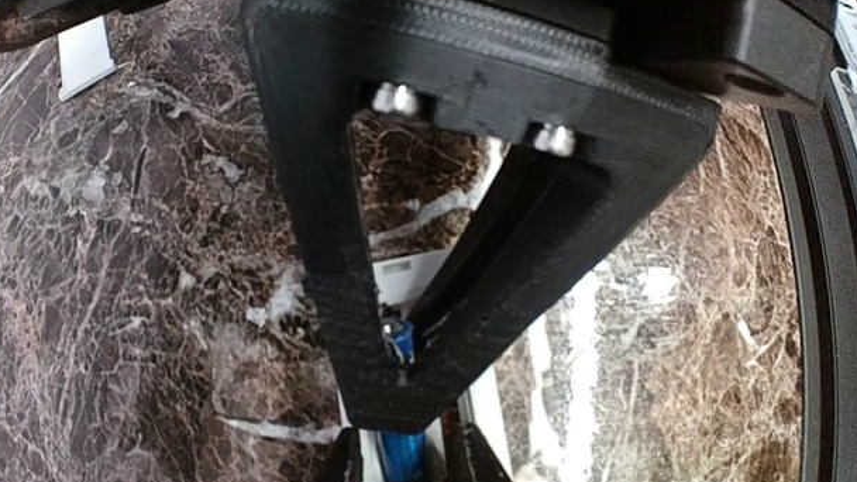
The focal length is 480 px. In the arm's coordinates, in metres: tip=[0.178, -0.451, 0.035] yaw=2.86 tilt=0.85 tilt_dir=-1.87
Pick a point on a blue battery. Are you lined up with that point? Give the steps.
Blue battery: at (403, 451)
Going straight down, the gripper lands at: (411, 445)
Error right in the picture ≈ -0.002 m
Error up in the picture ≈ -0.002 m
Picture right, in the arm's axes = (cos(yaw), sin(yaw)) = (cos(2.86), sin(2.86)) = (-0.961, 0.278)
Picture up, in the arm's axes = (-sin(yaw), cos(yaw)) = (-0.278, -0.961)
Move = error right * picture right + error up * picture up = -0.002 * (-0.961, 0.278) + (-0.002) * (-0.278, -0.961) = (0.002, 0.001) m
Target = tip + move = (0.178, -0.451) + (0.002, 0.001) = (0.180, -0.450) m
Length of the move = sqrt(0.002^2 + 0.001^2) = 0.002 m
Lined up (within 0.02 m)? 0.002 < 0.02, so yes
